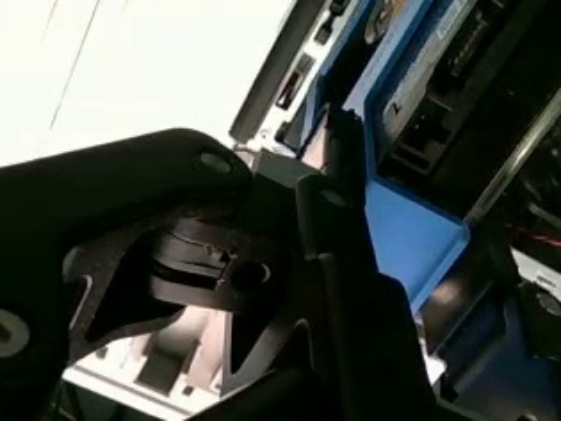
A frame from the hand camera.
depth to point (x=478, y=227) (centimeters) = 13.9
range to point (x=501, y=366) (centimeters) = 11.1
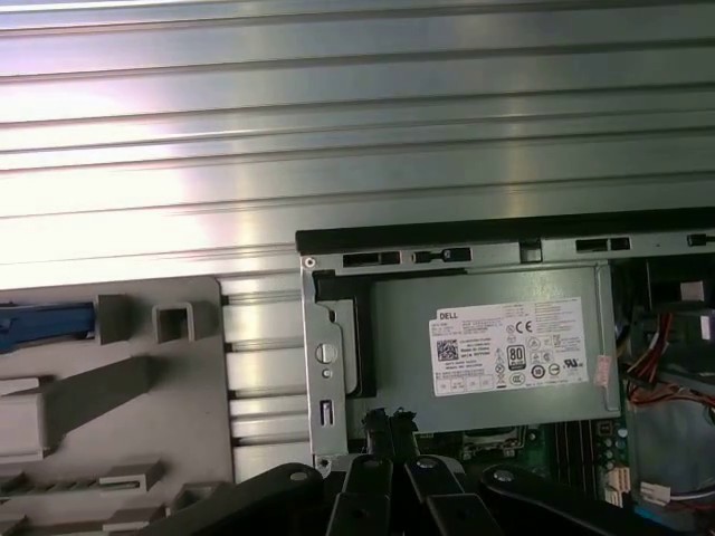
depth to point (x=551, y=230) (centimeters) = 20.8
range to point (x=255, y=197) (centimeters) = 37.3
